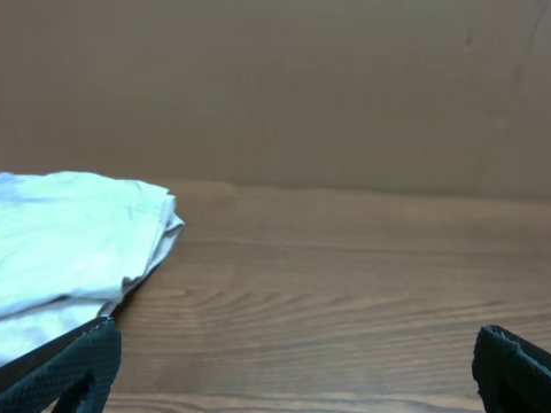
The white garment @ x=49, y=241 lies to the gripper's left.
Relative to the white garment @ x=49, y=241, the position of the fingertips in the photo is lower.
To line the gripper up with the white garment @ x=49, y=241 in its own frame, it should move 26.2 centimeters left and 13.1 centimeters down.
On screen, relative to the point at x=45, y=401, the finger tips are higher.
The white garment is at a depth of 38.8 centimeters.
